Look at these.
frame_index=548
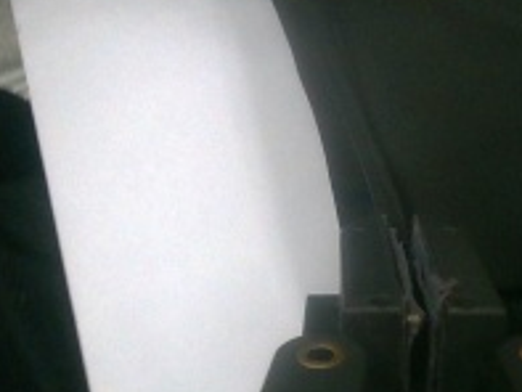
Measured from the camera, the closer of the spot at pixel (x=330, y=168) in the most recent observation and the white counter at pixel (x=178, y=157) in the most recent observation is the spot at pixel (x=330, y=168) in the most recent observation.
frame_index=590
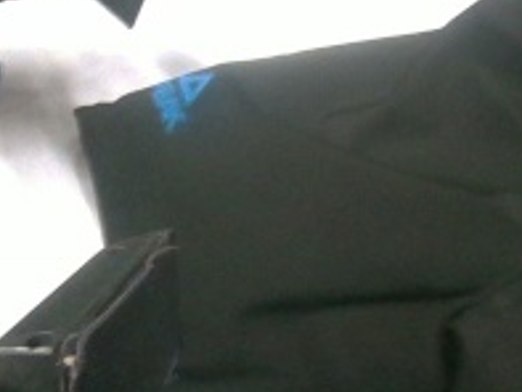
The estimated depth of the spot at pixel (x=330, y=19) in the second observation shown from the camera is 33.7 cm.
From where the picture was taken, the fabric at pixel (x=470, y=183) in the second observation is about 22.2 cm away.
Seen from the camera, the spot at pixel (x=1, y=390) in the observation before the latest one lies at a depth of 20.0 cm.
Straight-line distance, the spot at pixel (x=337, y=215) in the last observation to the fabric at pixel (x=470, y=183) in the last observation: 5.5 cm.
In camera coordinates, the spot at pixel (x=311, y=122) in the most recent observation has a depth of 27.2 cm.
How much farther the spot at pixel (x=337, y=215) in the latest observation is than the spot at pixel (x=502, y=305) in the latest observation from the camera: 4.8 cm.
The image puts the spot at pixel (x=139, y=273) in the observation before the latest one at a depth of 17.6 cm.
